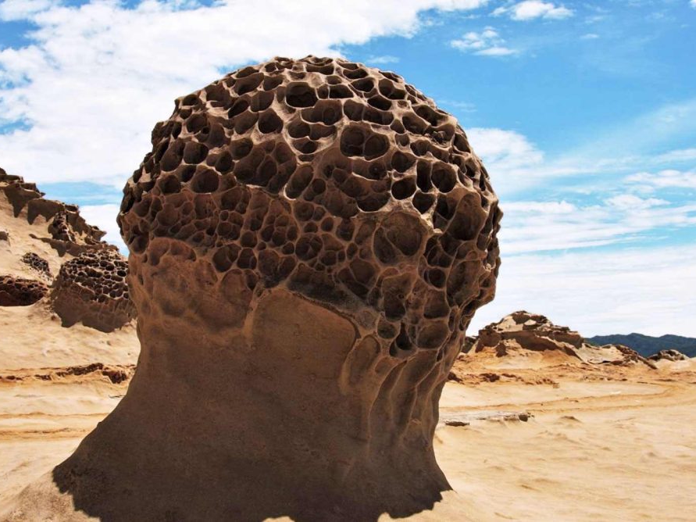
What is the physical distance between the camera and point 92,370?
34.1 ft

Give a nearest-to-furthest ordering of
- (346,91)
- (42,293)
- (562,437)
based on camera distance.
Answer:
(346,91), (562,437), (42,293)

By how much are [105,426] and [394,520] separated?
2.07 metres

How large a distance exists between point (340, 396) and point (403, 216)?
124cm

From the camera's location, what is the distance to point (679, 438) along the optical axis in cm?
806

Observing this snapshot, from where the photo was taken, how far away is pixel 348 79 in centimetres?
483

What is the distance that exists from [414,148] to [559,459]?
4.26 meters

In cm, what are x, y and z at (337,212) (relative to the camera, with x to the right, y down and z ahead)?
(-6, -30, 415)

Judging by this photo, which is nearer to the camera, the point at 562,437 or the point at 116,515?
the point at 116,515

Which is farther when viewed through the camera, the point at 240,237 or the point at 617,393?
the point at 617,393

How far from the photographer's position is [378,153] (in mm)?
4354

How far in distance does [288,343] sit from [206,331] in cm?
58

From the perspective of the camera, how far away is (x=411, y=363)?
14.8 feet

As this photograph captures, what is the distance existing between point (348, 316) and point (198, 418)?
1.22 m

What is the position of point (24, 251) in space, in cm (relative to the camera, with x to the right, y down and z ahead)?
(-1050, -32, 2136)

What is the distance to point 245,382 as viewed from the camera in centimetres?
429

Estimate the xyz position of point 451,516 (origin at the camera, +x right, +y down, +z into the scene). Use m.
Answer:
(0.68, 1.69, 4.34)

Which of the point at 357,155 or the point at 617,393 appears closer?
the point at 357,155

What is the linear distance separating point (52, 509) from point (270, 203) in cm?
229

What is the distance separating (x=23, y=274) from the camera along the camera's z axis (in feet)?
63.1

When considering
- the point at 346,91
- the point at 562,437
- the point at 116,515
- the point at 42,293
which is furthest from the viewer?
the point at 42,293

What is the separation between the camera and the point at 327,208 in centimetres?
413

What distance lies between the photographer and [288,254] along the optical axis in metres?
4.14
